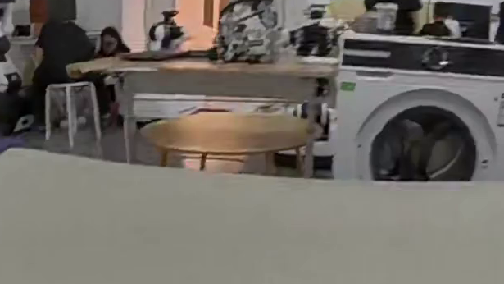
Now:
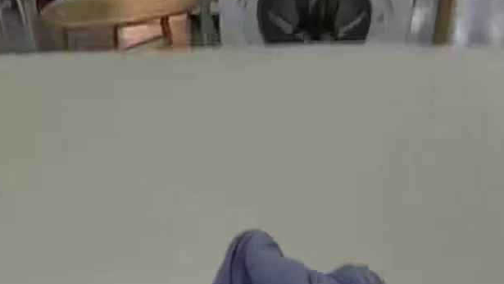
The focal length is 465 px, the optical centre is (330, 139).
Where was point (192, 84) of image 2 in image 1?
[363, 211]
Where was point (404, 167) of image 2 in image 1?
out of view
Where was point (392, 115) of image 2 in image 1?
out of view
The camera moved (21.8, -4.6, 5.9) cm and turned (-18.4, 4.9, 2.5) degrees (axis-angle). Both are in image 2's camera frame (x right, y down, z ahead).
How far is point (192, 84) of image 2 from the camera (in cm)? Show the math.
Same point in image 1: (363, 211)
Lens distortion: small
With the camera's turn undone = (363, 211) rotated by (18.4, -4.9, -2.5) degrees = (323, 60)
Shift in x = 323 - 192 = 131 px
Pixels from centre = 323 - 330 = -7 px
Depth = (focal length * move right - pixels from centre * move ahead) / shift = (465 * 21.8 - (-7) * 5.9) / 131 = (10137 - (-41.3)) / 131 = 10178.3 / 131 = 77.7 cm
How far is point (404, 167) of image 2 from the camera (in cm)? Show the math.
Same point in image 1: out of view, so can't triangulate
Depth: about 57.2 cm
